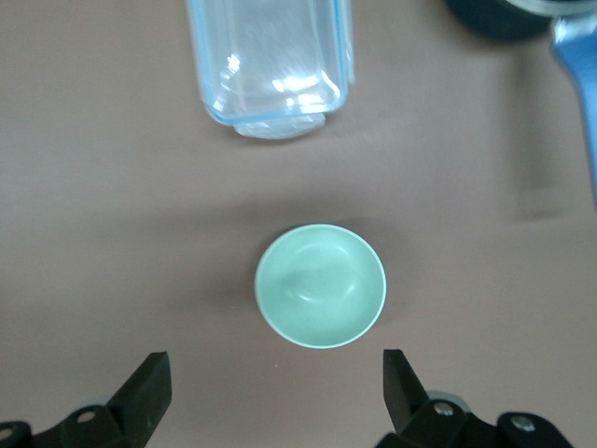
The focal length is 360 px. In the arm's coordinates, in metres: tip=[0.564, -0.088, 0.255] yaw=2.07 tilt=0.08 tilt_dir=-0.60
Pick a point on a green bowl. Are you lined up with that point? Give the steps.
Green bowl: pixel (320, 279)
Spot straight below the gripper: (304, 247)
Error right in the image ≈ 0.017 m
Error up in the image ≈ -0.039 m
Image right, in the arm's axes = (cos(yaw), sin(yaw)) = (cos(2.07), sin(2.07)) = (-0.479, 0.878)
Image up, in the arm's axes = (-sin(yaw), cos(yaw)) = (-0.878, -0.479)
Move = error right × image right + error up × image up = 0.017 × (-0.479, 0.878) + (-0.039) × (-0.878, -0.479) = (0.026, 0.034) m
Goal = tip + move = (0.564, -0.088) + (0.026, 0.034) = (0.590, -0.054) m
Distance to move = √(0.026² + 0.034²) = 0.043 m
Lined up (within 0.02 m)? 0.043 ≥ 0.02, so no
